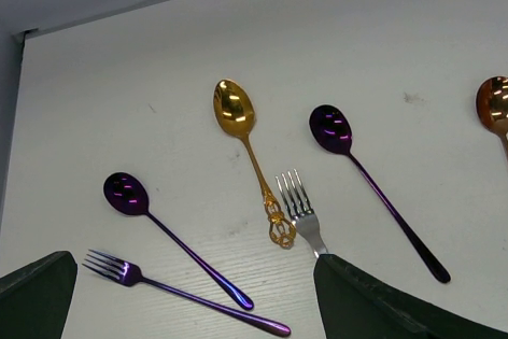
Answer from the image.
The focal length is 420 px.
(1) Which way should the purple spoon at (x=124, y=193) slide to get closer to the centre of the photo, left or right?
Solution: Right
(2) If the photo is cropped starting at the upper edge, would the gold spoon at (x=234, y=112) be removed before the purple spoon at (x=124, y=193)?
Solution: Yes
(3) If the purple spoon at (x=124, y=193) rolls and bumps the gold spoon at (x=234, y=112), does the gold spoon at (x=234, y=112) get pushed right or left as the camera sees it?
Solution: Right
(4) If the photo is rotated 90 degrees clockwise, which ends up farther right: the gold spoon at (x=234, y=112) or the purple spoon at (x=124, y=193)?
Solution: The gold spoon
